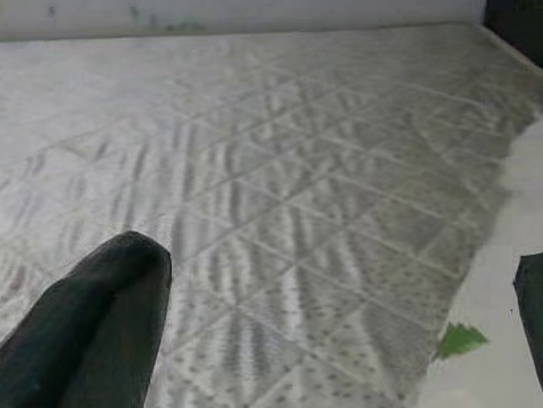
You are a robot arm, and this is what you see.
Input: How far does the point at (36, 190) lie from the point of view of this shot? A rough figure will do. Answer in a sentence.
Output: Looking through the camera, the point at (36, 190) is about 76 centimeters away.
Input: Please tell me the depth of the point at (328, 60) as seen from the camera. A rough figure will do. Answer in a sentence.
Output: The point at (328, 60) lies at roughly 113 centimeters from the camera.
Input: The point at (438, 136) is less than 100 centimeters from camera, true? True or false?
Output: True.
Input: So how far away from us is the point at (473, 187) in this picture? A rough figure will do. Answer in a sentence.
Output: The point at (473, 187) is at a depth of 73 centimeters.
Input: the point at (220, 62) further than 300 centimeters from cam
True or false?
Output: False.
